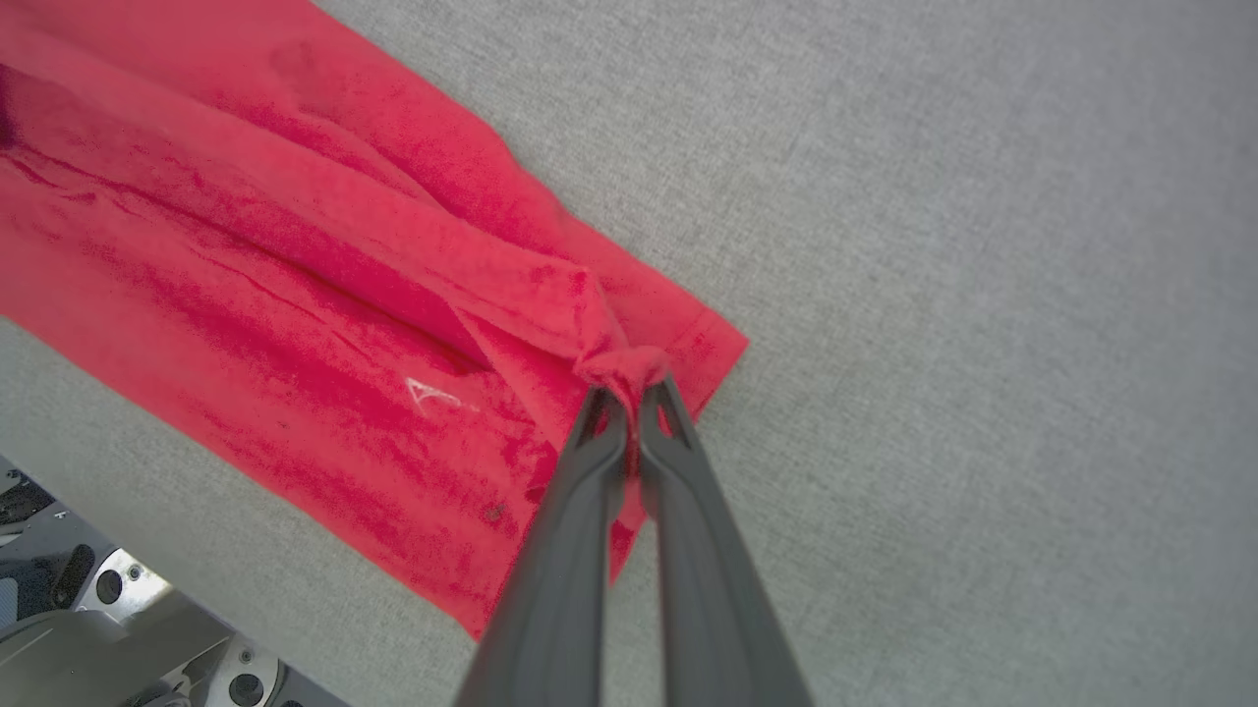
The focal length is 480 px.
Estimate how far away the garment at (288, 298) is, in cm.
16.7
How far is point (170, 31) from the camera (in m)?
0.16
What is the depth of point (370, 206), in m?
0.15
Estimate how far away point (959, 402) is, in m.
0.16
